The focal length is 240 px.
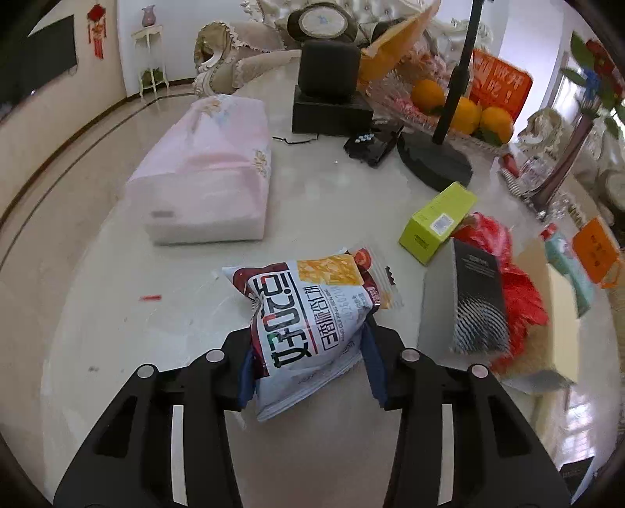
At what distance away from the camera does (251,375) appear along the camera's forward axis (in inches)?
3.02

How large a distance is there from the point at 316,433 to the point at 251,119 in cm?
21.9

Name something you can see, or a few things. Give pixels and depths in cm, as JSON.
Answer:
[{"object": "printed snack bag", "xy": [309, 313], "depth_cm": 8.9}, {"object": "pink tissue pack", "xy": [211, 176], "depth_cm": 12.5}, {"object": "lime-green carton", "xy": [440, 221], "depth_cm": 15.5}]

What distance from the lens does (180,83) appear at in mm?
2099

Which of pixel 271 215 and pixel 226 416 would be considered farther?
pixel 271 215

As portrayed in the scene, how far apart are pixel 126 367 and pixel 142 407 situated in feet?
0.280

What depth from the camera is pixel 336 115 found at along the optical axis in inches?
9.84

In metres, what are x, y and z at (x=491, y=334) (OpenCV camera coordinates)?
(0.092, 0.041, 0.092)

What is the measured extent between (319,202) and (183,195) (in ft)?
0.354

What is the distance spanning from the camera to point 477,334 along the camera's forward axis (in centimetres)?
9.2

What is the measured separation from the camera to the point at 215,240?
6.17 inches

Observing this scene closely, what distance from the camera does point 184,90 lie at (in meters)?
2.018

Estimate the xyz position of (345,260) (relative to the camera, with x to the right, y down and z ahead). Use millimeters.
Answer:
(15, 2, 107)

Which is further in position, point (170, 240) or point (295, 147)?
point (295, 147)

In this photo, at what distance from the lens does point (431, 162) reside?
0.229 m

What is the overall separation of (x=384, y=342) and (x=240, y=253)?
0.364ft

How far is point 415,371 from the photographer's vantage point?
0.213 feet

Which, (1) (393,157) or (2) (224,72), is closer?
(1) (393,157)
